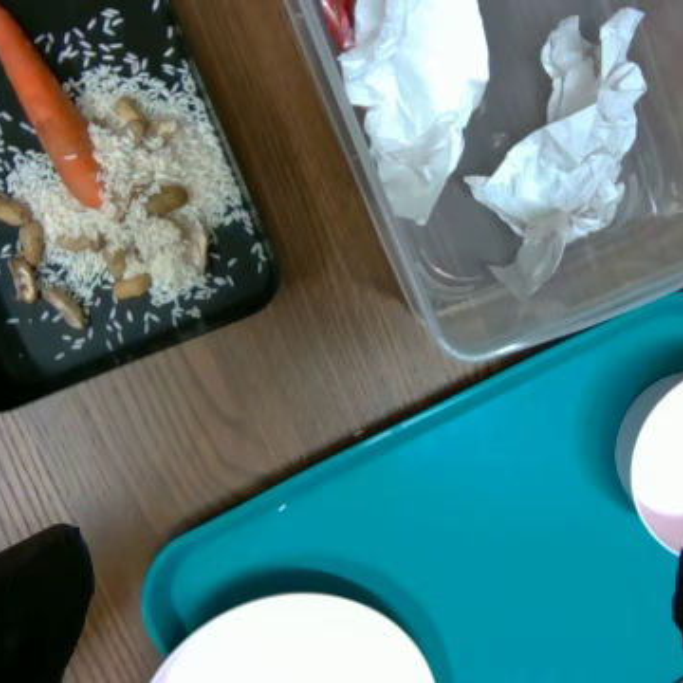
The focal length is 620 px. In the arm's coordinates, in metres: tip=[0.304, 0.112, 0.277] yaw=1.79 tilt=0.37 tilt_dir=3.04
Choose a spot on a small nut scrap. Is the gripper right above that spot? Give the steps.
Small nut scrap: pixel (55, 296)
Where the gripper would land: (329, 348)
Offset right in the picture ≈ -0.156 m
Offset up in the picture ≈ 0.032 m
Picture right, in the arm's axes = (cos(yaw), sin(yaw)) = (cos(1.79), sin(1.79)) = (-0.217, 0.976)
Picture up, in the arm's axes = (-sin(yaw), cos(yaw)) = (-0.976, -0.217)
Move = offset right × picture right + offset up × picture up = -0.156 × (-0.217, 0.976) + 0.032 × (-0.976, -0.217) = (0.003, -0.159) m
Goal = tip + move = (0.304, 0.112) + (0.003, -0.159) = (0.307, -0.047) m
Length of the move = √(0.003² + (-0.159)²) = 0.159 m
Lined up (within 0.02 m)? 0.159 ≥ 0.02, so no
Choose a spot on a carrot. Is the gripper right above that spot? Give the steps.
Carrot: pixel (55, 120)
Where the gripper would land: (329, 348)
Offset right in the picture ≈ -0.144 m
Offset up in the picture ≈ 0.124 m
Picture right, in the arm's axes = (cos(yaw), sin(yaw)) = (cos(1.79), sin(1.79)) = (-0.217, 0.976)
Picture up, in the arm's axes = (-sin(yaw), cos(yaw)) = (-0.976, -0.217)
Move = offset right × picture right + offset up × picture up = -0.144 × (-0.217, 0.976) + 0.124 × (-0.976, -0.217) = (-0.090, -0.167) m
Goal = tip + move = (0.304, 0.112) + (-0.090, -0.167) = (0.214, -0.055) m
Length of the move = √((-0.090)² + (-0.167)²) = 0.190 m
Lined up (within 0.02 m)? 0.190 ≥ 0.02, so no
